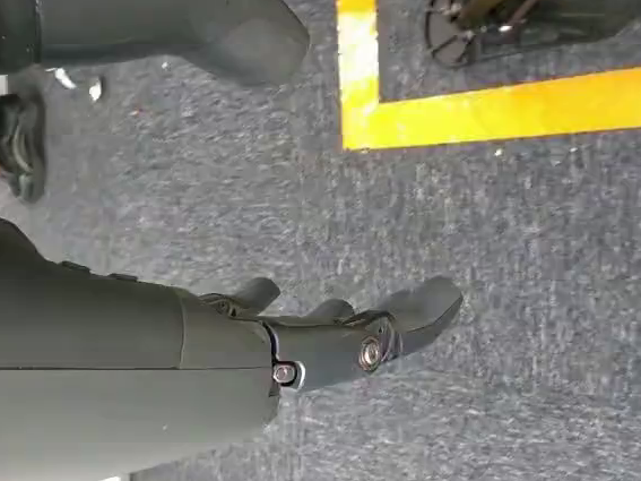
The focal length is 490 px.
Determine the additional camera distance of the spot at (29, 185) over the spot at (592, 46). I need it in centimetres. Number only. -> 65.5
Does the camera see the spot at (618, 353) at a greater distance than the spot at (465, 398)? -> no
What depth would a depth sensor at the camera report for the spot at (607, 346) (centimetres)? Number only. -> 54.5
The spot at (552, 148) is how far from the spot at (592, 46) (centimetres)? Number only. -> 11.1
Not the pixel distance, the real one: how far is the spot at (633, 301) from the spot at (465, 398) (centimetres)? Number only. -> 23.8
